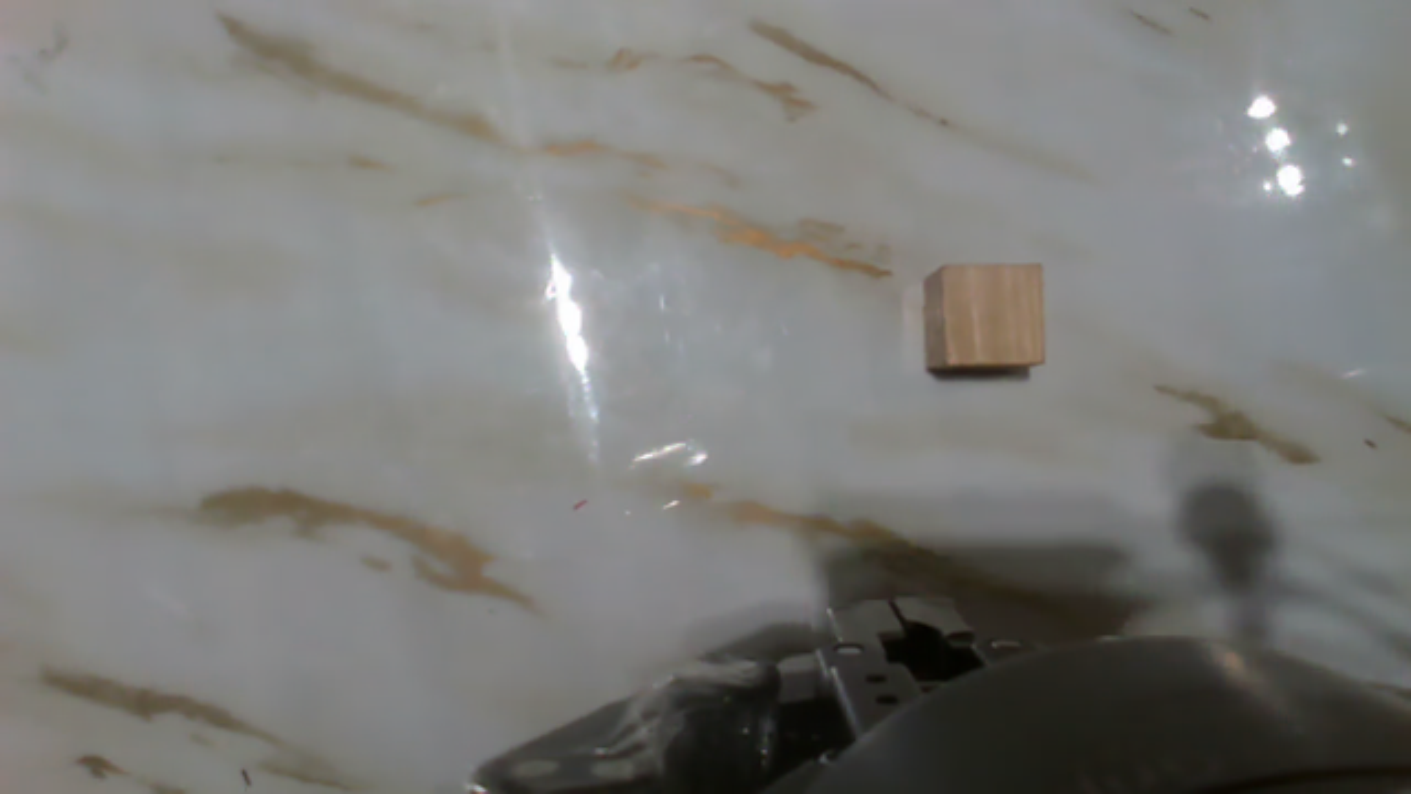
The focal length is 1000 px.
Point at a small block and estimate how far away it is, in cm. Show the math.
Position in the image: (982, 296)
Edge pixels: (924, 317), (1043, 317)
Apparent size = 1043 - 924 = 119 px
True size: about 3.5 cm
Depth = focal length * true size / apparent size = 1000 * 3.5 / 119 = 29.4 cm
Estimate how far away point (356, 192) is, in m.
0.322
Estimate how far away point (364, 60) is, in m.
0.323
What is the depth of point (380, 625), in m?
0.319
